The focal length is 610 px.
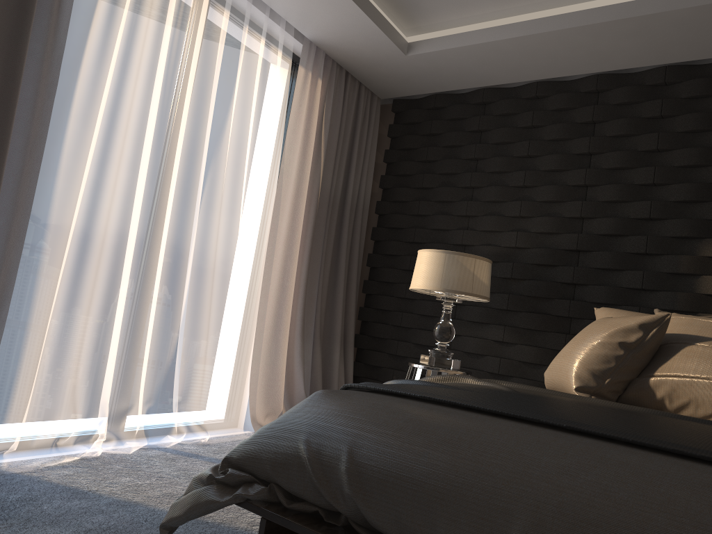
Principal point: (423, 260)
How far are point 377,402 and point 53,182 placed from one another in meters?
1.77

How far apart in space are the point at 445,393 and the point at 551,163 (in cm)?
234

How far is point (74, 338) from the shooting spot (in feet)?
8.76

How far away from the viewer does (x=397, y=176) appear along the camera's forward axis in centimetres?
453

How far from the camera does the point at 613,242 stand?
3.53m

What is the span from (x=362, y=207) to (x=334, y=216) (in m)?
0.33

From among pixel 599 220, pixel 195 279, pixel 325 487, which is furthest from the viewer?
pixel 599 220

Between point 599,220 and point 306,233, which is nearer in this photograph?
point 599,220

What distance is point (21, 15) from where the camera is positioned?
2286mm

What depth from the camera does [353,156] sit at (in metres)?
4.40

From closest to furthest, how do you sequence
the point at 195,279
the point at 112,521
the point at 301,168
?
the point at 112,521 < the point at 195,279 < the point at 301,168

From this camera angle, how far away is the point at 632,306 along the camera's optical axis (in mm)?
3371

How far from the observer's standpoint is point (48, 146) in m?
2.51

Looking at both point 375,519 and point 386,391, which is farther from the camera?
point 386,391

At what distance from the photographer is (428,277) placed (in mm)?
3325

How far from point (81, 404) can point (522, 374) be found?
2.34m

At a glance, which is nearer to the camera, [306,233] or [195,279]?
[195,279]

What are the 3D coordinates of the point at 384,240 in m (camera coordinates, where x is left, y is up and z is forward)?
(0.29, 0.15, 4.49)

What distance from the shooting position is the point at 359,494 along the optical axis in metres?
1.49

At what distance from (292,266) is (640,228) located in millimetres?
2101

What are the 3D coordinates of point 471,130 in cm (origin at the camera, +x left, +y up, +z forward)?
(-33, 90, 421)

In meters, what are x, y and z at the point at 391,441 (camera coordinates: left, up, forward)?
(0.08, -0.45, 1.54)

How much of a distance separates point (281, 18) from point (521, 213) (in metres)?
1.88
